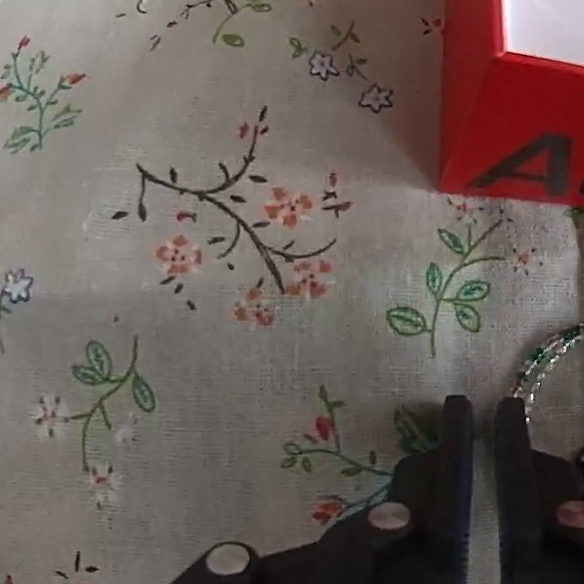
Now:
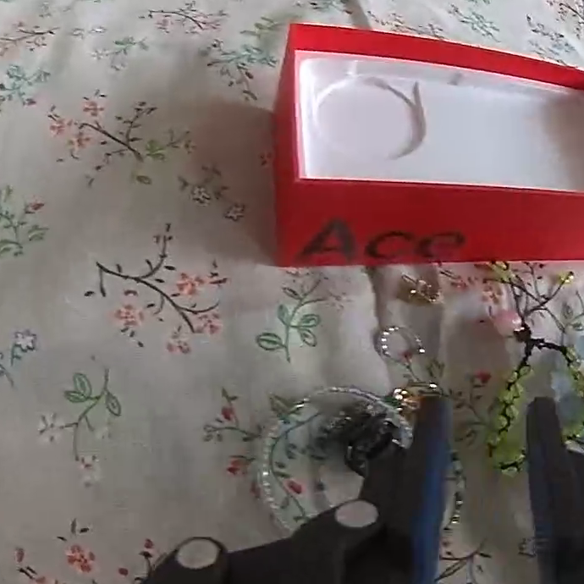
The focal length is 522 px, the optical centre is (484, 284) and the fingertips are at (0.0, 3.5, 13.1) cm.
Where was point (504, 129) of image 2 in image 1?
out of view
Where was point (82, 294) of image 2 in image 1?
[110, 216]
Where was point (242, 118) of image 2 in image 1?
out of view
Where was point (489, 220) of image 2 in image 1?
out of view
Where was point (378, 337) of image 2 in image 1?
[575, 327]
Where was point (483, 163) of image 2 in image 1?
out of view
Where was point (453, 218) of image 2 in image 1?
out of view
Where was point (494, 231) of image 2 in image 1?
out of view
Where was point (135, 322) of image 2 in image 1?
[187, 268]
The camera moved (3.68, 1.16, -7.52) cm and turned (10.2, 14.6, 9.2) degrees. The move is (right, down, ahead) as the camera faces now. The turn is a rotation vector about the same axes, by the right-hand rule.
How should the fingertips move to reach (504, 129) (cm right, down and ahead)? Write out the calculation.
Same point in image 1: out of view, so can't triangulate
Depth by eye ~ 24.8 cm
Right of the camera ~ 1.0 cm
Down from the camera ~ -7.6 cm
From the fingertips = (right, down, depth) - fingertips = (1.0, -7.6, 24.8) - (0.0, 3.5, 13.1) = (1.0, -11.1, 11.7) cm
Is that point where the fingertips would close? no
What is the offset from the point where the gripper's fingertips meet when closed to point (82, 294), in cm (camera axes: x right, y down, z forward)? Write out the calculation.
Same point in image 1: (110, 216)
Lens distortion: too large to triangulate
Depth by eye ~ 15.0 cm
Right of the camera ~ -14.8 cm
Down from the camera ~ 0.4 cm
From the fingertips = (right, down, depth) - fingertips = (-14.8, 0.4, 15.0) - (0.0, 3.5, 13.1) = (-14.8, -3.1, 1.9) cm
Is that point where the fingertips would close? no
